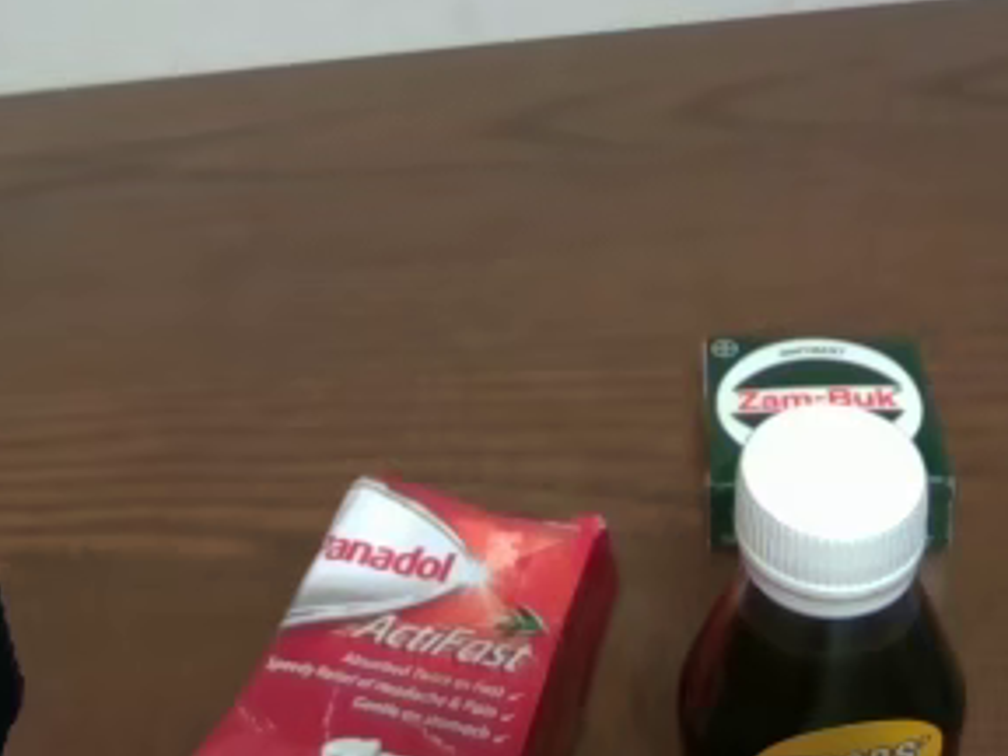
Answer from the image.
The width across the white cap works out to 2.9 cm.
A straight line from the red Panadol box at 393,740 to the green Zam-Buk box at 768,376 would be 14.9 cm long.
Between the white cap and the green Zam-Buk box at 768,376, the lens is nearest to the white cap.
